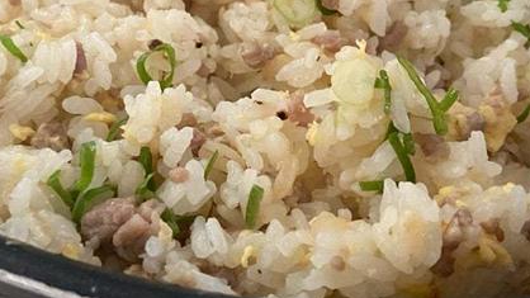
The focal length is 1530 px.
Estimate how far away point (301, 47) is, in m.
0.327
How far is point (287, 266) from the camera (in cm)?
29.3
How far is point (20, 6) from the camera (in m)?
0.339
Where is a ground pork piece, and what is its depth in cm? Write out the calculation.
Position in the image: (122, 226)
Opposite edges: (80, 231), (160, 221)
Size in the image = √((160 − 80)² + (231 − 221)²) = 81 px
Real size ≈ 1.6 cm
Distance from the camera = focal length × real size / size in the image = 1530 × 1.6 / 81 = 30.2 cm
